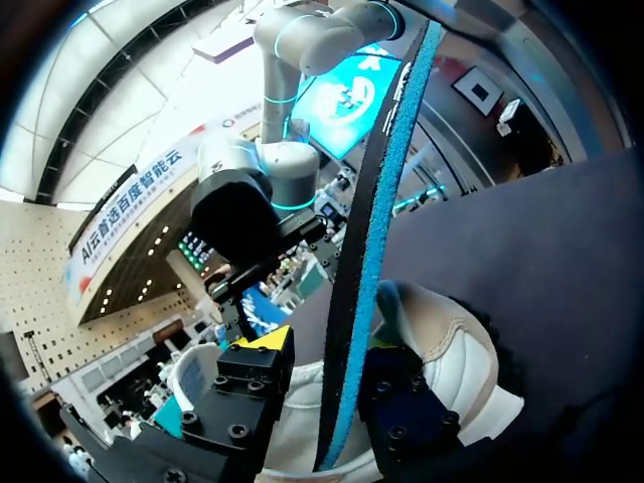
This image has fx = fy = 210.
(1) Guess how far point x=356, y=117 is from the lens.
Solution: It's roughly 127.0 cm from the lens.
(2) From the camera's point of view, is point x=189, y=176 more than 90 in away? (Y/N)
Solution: Y.
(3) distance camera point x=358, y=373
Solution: Roughly 5.7 cm from the viewpoint.
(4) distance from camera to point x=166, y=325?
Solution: 567.7 cm or so.
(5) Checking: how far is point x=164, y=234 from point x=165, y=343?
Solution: 365.9 cm
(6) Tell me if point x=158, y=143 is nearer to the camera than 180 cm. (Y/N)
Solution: N.
